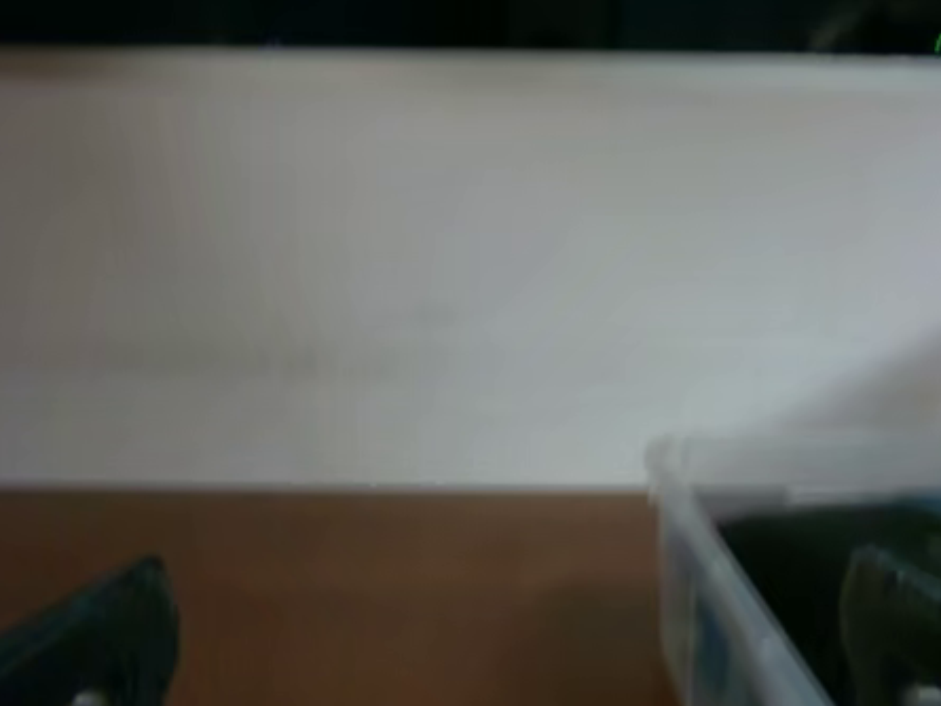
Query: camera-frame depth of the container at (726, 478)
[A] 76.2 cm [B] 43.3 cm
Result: [B] 43.3 cm
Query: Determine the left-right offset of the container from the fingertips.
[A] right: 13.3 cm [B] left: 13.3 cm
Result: [A] right: 13.3 cm
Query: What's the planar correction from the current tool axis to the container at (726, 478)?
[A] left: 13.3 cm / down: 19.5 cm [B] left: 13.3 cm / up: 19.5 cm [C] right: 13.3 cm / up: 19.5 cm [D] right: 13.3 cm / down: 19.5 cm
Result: [D] right: 13.3 cm / down: 19.5 cm
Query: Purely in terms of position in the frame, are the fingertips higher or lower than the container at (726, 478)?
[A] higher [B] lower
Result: [B] lower
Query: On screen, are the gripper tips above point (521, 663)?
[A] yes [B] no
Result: [A] yes
